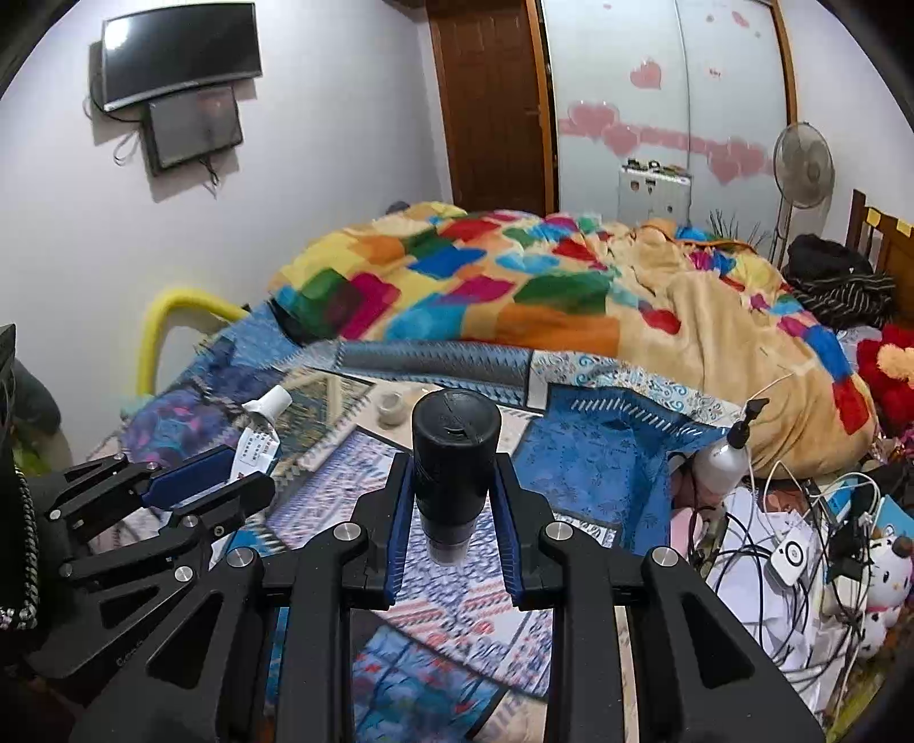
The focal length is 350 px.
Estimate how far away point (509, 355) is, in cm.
48.8
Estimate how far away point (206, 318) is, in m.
1.132
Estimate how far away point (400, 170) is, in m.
2.098
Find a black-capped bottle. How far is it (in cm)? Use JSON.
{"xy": [456, 458], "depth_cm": 9.0}
